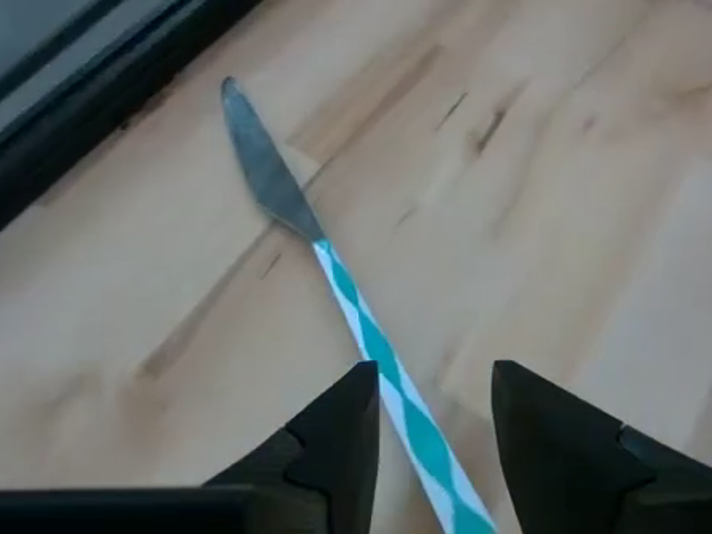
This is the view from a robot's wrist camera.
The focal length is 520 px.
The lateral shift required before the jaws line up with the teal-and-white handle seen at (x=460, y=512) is one centimetre to the right.
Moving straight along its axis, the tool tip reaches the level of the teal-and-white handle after three centimetres.
